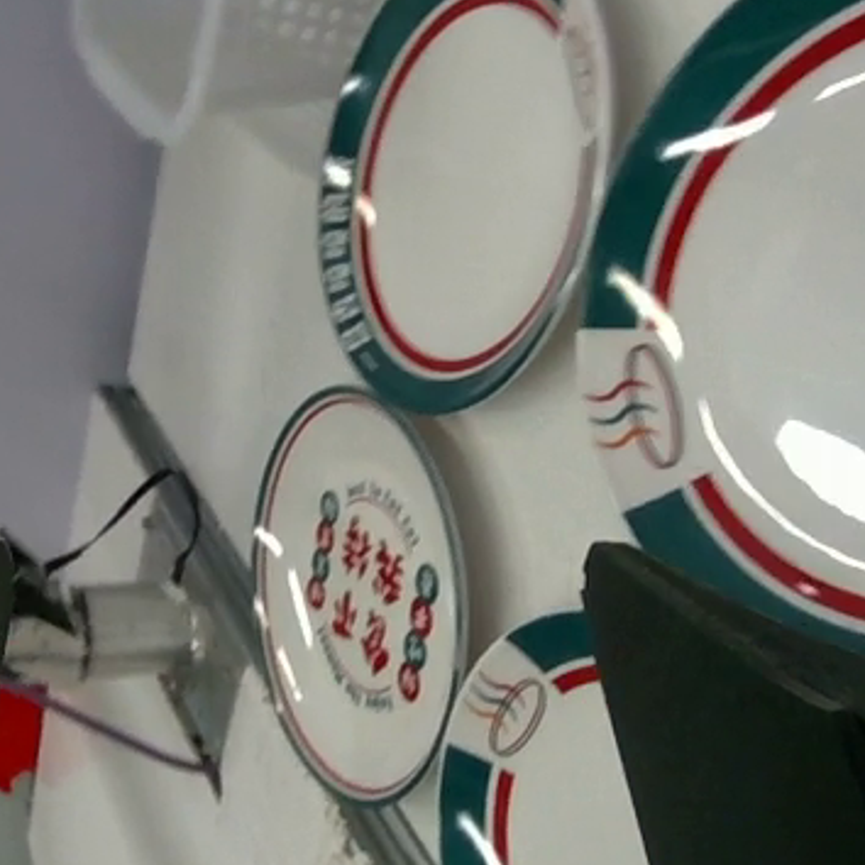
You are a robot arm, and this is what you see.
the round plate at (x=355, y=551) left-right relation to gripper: right
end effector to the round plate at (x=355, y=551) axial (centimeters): 19.1
